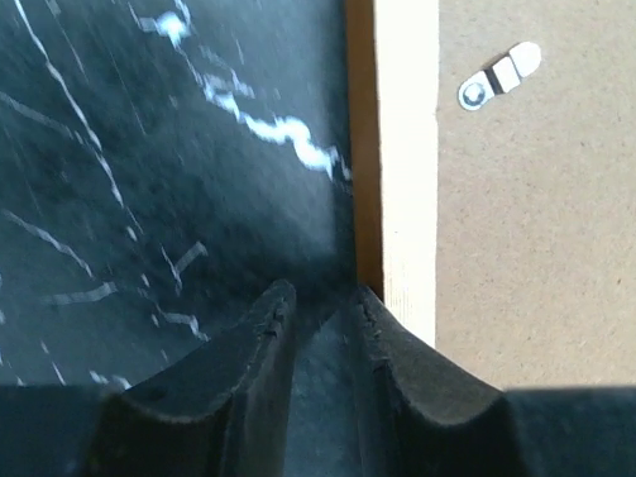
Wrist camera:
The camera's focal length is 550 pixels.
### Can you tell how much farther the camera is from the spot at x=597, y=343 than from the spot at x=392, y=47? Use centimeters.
About 6.5 cm

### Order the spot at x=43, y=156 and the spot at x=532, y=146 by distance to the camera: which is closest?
The spot at x=43, y=156

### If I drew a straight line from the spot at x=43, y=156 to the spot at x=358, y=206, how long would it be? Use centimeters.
About 7.6 cm

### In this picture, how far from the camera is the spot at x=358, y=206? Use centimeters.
About 14.5 cm

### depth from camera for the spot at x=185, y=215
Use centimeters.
About 13.6 cm

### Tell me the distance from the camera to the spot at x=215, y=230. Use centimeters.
About 14.0 cm

